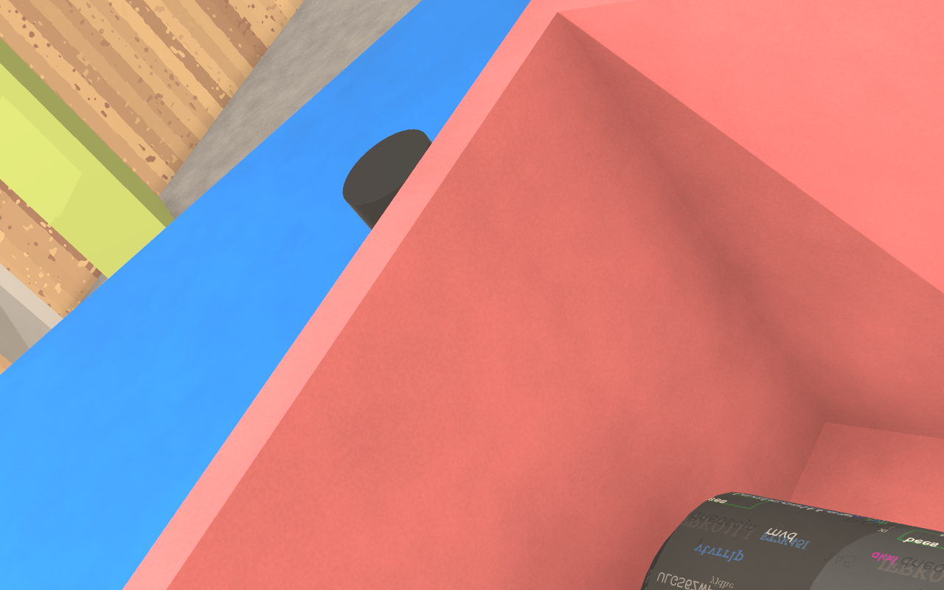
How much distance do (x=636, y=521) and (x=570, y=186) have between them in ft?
0.296

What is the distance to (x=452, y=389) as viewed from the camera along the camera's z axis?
28.0 centimetres

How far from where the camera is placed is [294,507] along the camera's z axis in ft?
0.827

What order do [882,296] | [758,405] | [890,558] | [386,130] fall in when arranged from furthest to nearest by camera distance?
1. [386,130]
2. [758,405]
3. [882,296]
4. [890,558]

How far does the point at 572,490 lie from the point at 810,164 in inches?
3.81

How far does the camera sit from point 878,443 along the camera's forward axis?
1.228 ft

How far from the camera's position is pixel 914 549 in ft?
0.894

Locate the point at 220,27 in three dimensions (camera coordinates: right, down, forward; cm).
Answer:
(-66.4, -70.7, 333.9)

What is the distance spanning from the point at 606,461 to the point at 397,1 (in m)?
2.964

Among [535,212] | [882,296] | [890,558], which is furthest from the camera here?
[882,296]

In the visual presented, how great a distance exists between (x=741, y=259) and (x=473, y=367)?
96 millimetres

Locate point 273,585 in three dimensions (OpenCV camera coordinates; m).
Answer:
(-0.039, 0.057, 0.249)

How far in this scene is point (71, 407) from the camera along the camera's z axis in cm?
68.4

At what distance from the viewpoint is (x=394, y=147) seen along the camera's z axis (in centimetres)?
36.8

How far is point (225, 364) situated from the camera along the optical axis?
623 mm

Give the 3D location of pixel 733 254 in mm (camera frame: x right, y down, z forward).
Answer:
(71, -11, 342)

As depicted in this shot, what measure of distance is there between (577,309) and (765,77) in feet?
0.233

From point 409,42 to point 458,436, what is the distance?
19.90 inches

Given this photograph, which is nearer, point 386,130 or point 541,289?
point 541,289

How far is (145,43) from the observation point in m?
3.172

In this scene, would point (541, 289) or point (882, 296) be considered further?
point (882, 296)

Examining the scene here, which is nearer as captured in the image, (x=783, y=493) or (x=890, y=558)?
(x=890, y=558)

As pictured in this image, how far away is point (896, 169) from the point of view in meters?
0.281
